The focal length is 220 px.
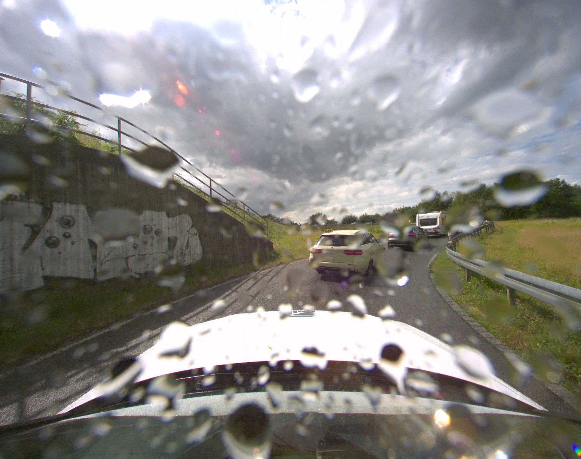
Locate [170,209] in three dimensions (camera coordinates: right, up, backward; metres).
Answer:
(-4.33, 0.65, -7.58)

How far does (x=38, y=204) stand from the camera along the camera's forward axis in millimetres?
4525

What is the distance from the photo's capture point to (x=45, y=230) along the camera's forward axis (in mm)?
4603

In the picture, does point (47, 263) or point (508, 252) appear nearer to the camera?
point (47, 263)

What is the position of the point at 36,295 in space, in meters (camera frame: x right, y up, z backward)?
(-5.23, -1.35, -4.40)

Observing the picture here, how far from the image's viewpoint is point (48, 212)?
463cm

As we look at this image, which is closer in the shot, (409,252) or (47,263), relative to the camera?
(47,263)

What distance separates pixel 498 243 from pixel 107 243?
68.4 ft

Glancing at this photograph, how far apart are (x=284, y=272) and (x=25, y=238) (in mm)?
6131

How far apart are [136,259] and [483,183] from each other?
267ft

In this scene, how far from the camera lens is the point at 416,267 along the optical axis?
8151 millimetres

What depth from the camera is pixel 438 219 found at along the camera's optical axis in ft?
70.2

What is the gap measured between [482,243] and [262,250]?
14653 millimetres

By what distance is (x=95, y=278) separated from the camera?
17.7ft

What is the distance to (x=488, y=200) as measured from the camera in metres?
57.7

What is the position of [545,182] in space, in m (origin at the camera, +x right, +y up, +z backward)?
(63.39, 11.44, -54.81)

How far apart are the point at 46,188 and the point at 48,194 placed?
13 centimetres

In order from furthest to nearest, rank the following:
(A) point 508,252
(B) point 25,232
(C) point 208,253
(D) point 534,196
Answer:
(D) point 534,196 → (A) point 508,252 → (C) point 208,253 → (B) point 25,232

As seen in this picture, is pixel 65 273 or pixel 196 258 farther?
pixel 196 258

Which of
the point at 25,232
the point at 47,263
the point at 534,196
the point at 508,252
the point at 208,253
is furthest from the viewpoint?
the point at 534,196

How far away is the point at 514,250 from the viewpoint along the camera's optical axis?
11503 millimetres

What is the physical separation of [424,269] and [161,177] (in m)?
9.64

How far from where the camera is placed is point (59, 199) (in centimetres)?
487
